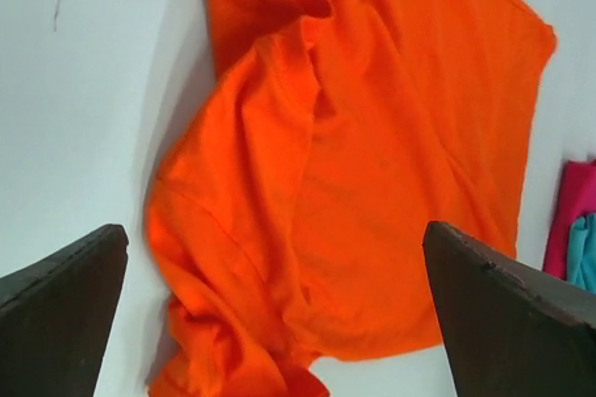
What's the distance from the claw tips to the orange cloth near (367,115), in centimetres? About 29.1 centimetres.
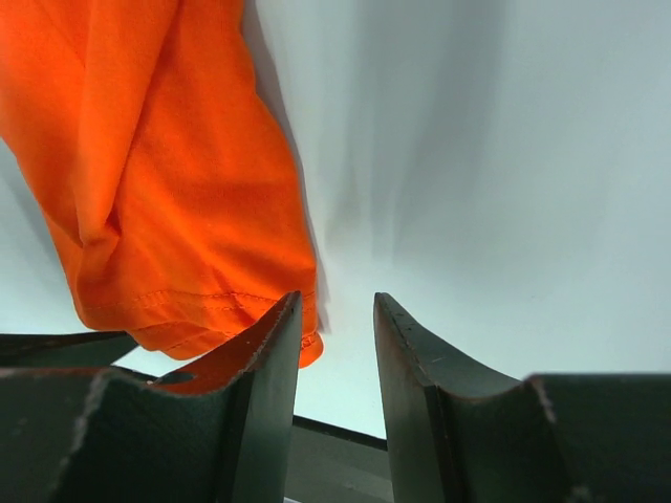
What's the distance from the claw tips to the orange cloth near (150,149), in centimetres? About 8.5 centimetres.
